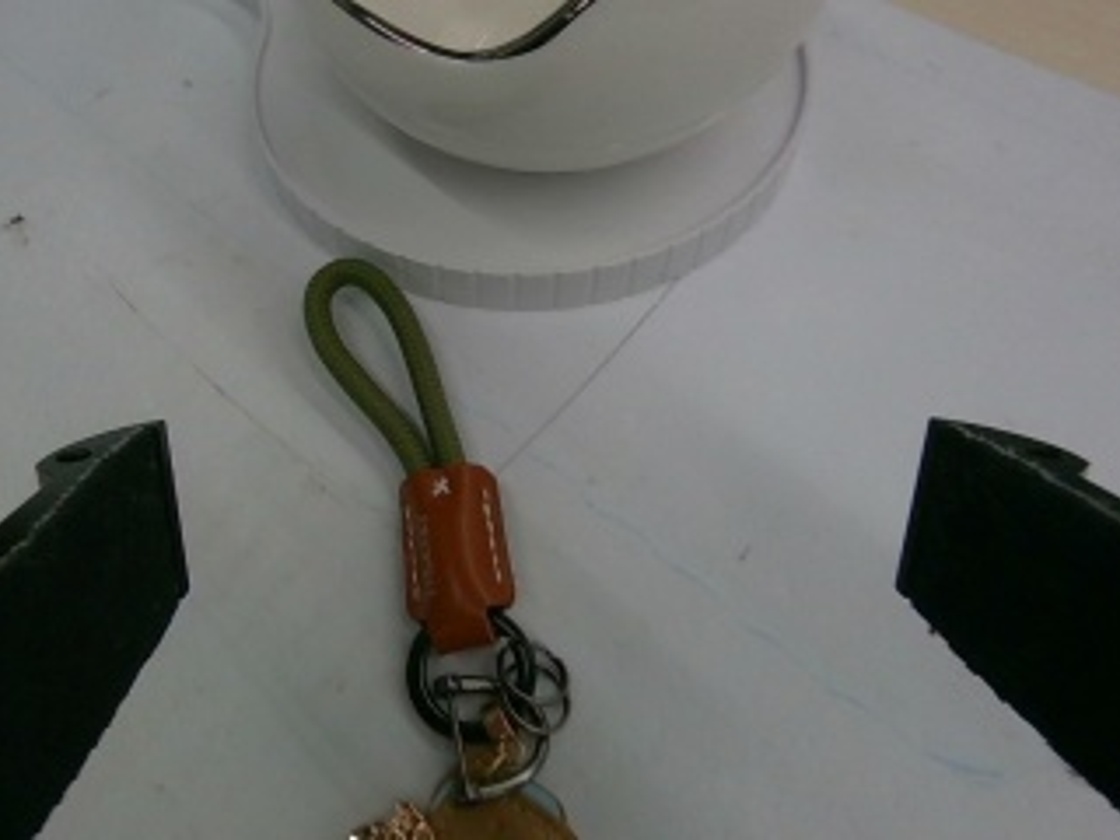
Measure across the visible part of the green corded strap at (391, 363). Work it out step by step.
Actual size ≈ 2.2 cm
Edges: (346, 386), (427, 346)
Size in pixels = √((427 - 346)² + (386 - 346)²) = 90 px
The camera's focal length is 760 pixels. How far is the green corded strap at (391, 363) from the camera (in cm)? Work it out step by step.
Distance = focal length · actual size / size in pixels = 760 · 2.2 / 90 = 18.6 cm
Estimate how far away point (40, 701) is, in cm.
6.6
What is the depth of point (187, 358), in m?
0.203
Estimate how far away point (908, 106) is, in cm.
22.9
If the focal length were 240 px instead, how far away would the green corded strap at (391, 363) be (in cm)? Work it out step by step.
Distance = focal length · actual size / size in pixels = 240 · 2.2 / 90 = 5.9 cm
